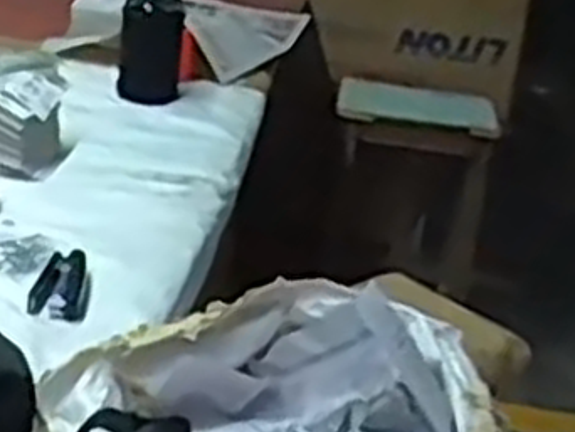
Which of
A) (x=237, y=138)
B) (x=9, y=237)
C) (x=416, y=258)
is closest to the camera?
(x=9, y=237)

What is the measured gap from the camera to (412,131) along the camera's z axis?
2553mm

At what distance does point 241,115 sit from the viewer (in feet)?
5.482

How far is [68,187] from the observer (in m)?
1.339

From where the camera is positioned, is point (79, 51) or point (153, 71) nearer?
point (153, 71)

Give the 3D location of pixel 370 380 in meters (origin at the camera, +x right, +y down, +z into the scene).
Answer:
(0.057, 0.112, 0.844)

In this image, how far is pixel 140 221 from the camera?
4.104ft

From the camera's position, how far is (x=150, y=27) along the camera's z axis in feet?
5.330

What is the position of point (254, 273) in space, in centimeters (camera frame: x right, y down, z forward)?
(-7.0, 12.1, 260.3)

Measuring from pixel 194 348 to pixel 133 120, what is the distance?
0.751 meters

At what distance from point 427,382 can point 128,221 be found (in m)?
0.598

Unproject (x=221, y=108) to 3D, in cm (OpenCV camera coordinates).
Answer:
(-9.1, -14.8, 167.5)

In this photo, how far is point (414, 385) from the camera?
0.707 m

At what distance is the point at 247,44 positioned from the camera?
76.15 inches

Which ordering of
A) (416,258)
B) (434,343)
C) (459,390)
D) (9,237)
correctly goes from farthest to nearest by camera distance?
(416,258)
(9,237)
(434,343)
(459,390)

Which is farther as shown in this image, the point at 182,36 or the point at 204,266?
the point at 182,36

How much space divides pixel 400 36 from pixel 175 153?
1328mm

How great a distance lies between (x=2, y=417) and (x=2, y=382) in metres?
0.021

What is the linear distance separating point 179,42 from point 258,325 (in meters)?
0.870

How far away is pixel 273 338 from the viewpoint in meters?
0.885

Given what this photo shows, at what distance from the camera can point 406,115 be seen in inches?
100.71

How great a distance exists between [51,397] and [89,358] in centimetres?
3.8
